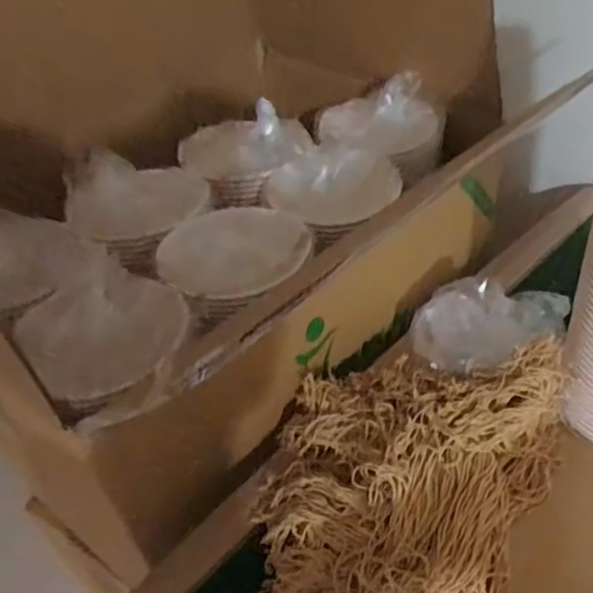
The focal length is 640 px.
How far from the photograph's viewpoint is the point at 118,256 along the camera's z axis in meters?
0.68

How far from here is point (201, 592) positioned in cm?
54.6

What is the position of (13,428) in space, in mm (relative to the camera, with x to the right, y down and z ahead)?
(-330, 160, 799)

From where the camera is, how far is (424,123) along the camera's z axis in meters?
0.88

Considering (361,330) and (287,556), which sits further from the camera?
(361,330)

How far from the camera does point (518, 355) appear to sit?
596mm

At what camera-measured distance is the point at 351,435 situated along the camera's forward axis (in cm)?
61.3

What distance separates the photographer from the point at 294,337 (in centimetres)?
68.6

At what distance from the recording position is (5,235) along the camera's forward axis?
0.68 m

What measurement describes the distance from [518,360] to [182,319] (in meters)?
0.32

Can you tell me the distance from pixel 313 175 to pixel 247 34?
40.0cm

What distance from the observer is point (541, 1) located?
3.167 ft

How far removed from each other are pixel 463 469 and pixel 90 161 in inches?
22.03

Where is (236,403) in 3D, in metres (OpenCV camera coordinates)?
(-0.059, 0.110, 0.660)

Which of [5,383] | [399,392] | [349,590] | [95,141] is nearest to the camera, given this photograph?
[349,590]

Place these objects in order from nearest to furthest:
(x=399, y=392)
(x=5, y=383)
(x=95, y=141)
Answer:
(x=399, y=392) < (x=5, y=383) < (x=95, y=141)

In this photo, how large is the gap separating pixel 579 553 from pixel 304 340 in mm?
352

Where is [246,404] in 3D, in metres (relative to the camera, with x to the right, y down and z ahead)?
(-0.050, 0.113, 0.667)

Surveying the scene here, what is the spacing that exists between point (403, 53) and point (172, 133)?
0.33 meters

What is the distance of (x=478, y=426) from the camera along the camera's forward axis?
56.8 centimetres

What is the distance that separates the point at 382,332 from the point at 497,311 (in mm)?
161

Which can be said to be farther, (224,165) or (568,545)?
(224,165)

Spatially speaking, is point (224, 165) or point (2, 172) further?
point (224, 165)
